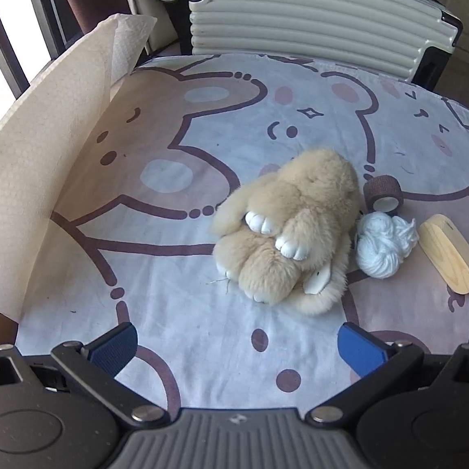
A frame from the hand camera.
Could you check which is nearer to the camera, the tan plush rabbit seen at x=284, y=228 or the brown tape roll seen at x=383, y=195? The tan plush rabbit.
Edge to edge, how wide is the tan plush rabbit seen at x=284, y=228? 4.8 in.
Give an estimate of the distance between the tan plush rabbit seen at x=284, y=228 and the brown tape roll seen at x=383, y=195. 5.2 in.
